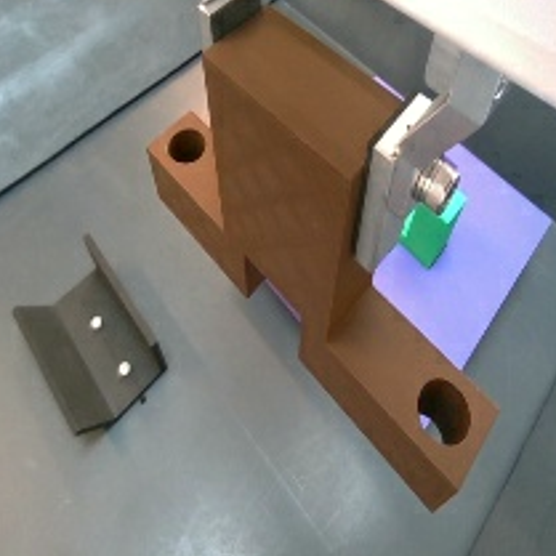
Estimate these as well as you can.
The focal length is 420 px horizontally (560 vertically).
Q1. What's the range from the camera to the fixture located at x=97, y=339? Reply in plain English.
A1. About 40.9cm from the camera.

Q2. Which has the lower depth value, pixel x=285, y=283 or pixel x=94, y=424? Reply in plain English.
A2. Pretty sure it's pixel x=285, y=283.

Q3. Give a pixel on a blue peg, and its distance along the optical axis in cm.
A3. The camera can't see the blue peg from here.

